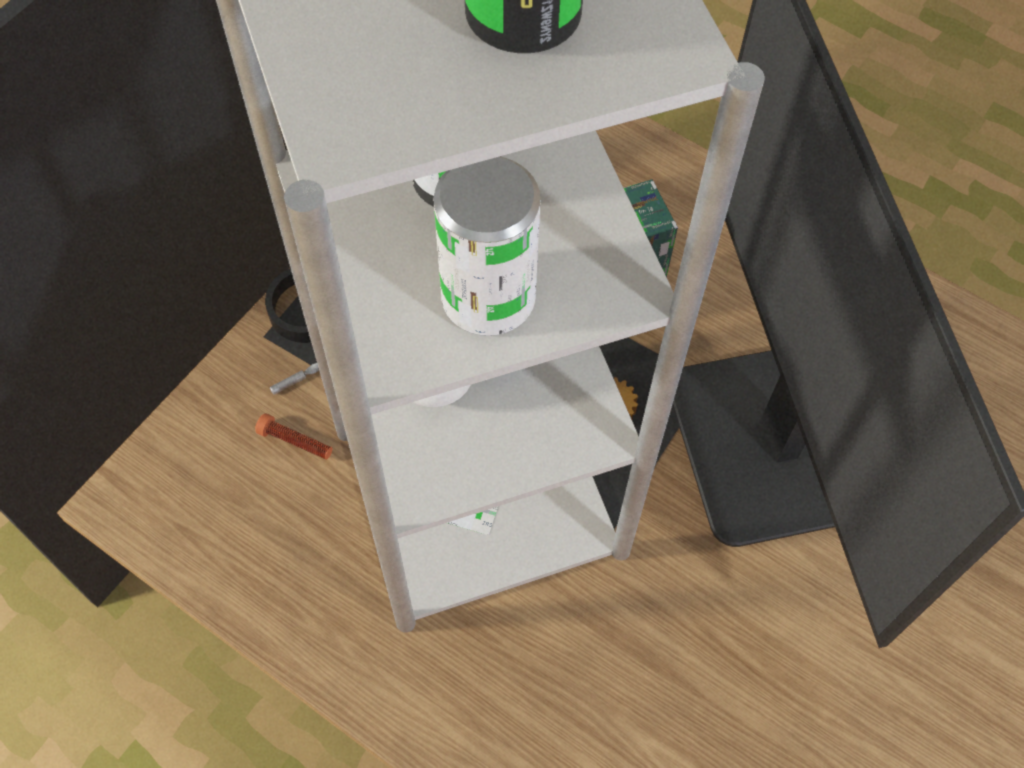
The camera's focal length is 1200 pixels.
Q1. Which is the closer of the two, the bolt at 291,436 or the monitor at 840,357?
A1. The monitor

Q2. Which is more close to camera, the can at 487,244 or point 935,102?
A2. The can at 487,244

Q3. Looking at this photo, what's the depth of point 312,326, in cm?
A3. Around 111 cm

